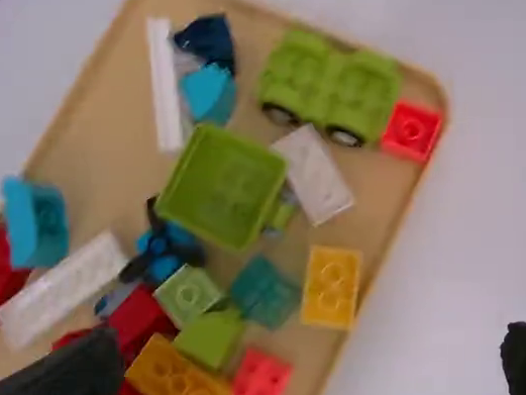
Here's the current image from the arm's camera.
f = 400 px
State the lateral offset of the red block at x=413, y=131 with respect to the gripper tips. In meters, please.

right 0.067

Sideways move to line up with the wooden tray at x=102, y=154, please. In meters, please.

left 0.161

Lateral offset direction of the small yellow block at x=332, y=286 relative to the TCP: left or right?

right

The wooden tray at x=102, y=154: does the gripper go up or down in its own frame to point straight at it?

down

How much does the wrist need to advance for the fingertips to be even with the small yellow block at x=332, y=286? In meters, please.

0.127

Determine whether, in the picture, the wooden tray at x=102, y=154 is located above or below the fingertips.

above

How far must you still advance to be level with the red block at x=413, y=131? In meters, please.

0.185

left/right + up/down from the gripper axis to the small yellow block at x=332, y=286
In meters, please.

right 0.013, down 0.082

